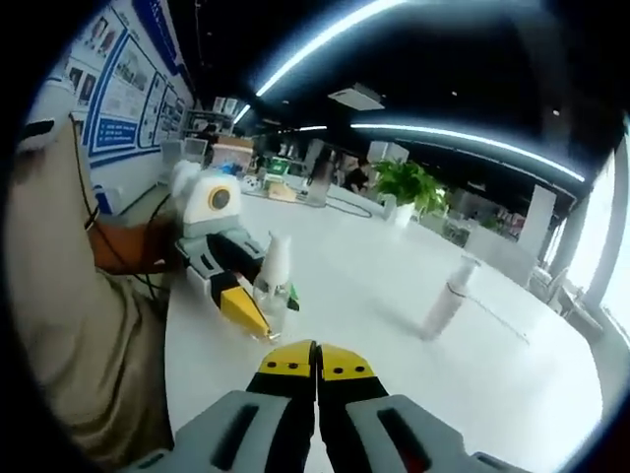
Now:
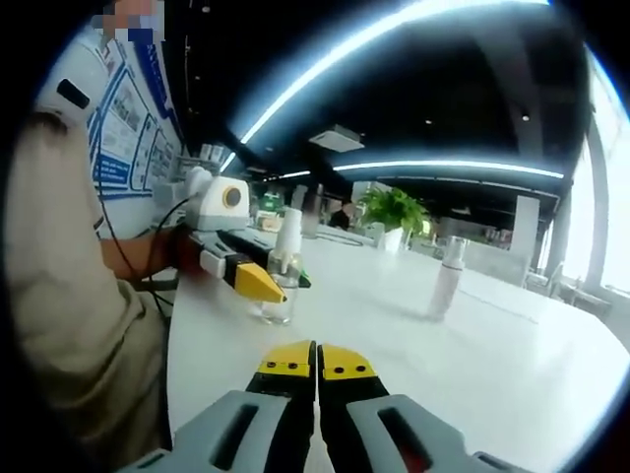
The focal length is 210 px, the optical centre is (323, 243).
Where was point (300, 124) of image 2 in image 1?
[319, 80]
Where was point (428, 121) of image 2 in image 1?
[454, 92]
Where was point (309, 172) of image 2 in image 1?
[326, 127]
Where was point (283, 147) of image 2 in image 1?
[300, 101]
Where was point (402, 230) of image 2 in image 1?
[414, 205]
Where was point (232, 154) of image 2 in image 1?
[247, 106]
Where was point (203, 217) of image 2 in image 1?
[187, 224]
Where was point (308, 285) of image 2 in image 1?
[297, 308]
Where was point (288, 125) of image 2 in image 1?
[306, 80]
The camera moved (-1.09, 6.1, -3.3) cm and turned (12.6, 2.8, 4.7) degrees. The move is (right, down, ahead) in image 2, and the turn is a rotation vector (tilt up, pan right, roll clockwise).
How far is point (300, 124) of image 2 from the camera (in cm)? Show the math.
In image 1: (319, 80)
Lens distortion: too large to triangulate
Estimated depth ≈ 374.7 cm
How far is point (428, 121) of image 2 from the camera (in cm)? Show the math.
In image 1: (454, 92)
Lens distortion: too large to triangulate
Estimated depth ≈ 256.1 cm
